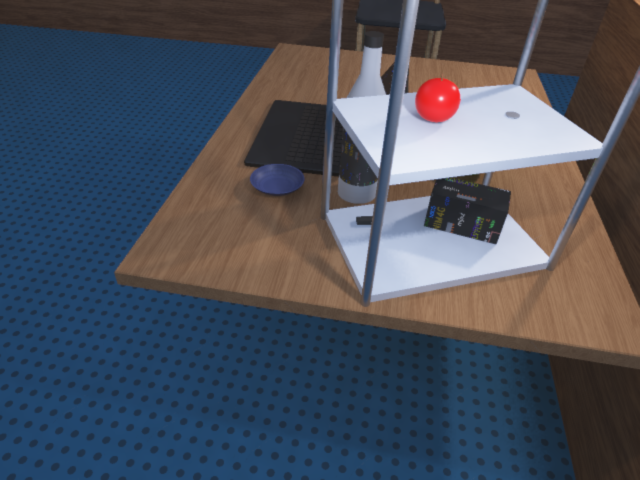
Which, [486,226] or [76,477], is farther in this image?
[76,477]

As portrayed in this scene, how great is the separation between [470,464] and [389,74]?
3.098 ft

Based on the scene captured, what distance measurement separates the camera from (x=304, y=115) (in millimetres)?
1174

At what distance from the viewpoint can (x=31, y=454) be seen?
1.152 metres

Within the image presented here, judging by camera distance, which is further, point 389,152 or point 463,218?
point 463,218

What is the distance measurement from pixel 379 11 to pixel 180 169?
4.213ft

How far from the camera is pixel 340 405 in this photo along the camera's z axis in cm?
128.4

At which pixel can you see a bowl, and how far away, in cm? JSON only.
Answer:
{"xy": [277, 179], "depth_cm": 97.5}

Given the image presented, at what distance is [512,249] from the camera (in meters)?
0.823

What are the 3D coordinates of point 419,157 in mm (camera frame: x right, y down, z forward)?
(128, -106, 625)

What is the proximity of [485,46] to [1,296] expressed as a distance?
294.3 centimetres

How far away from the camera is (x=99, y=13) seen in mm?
3296

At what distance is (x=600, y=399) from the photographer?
1101 mm

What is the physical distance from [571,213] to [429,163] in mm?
279

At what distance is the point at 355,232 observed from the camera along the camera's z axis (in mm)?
840

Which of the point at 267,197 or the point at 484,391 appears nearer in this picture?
the point at 267,197

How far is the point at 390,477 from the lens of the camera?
1.147m

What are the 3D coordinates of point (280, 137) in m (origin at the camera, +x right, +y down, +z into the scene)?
(-0.088, -0.229, 1.089)
